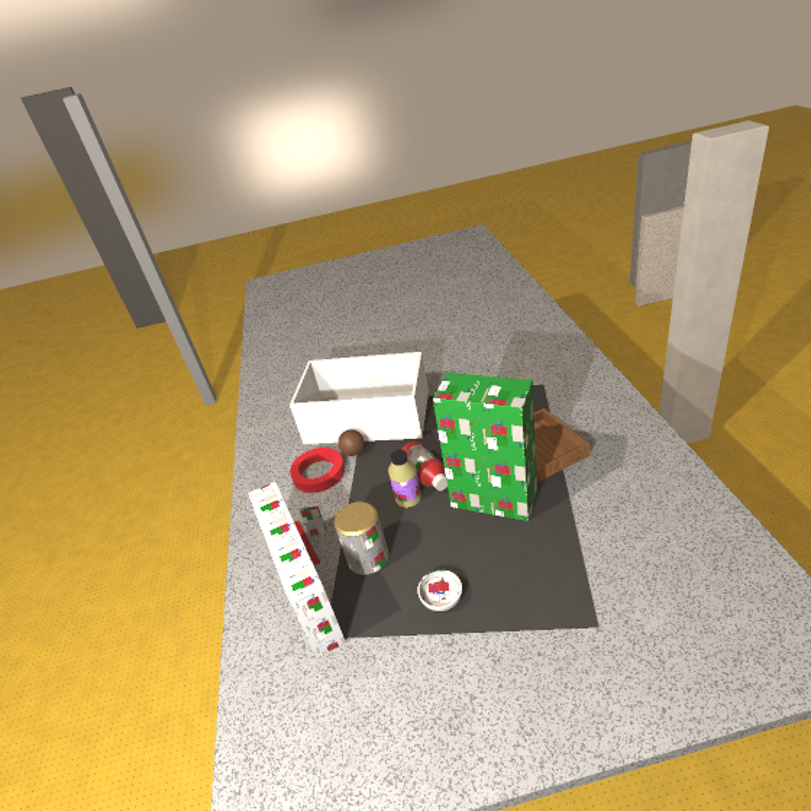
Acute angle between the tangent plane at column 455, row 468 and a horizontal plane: 90 deg
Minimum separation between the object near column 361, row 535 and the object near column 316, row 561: 5.1 cm
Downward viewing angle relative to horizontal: 37 deg
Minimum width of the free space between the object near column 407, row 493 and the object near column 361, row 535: 9.2 cm
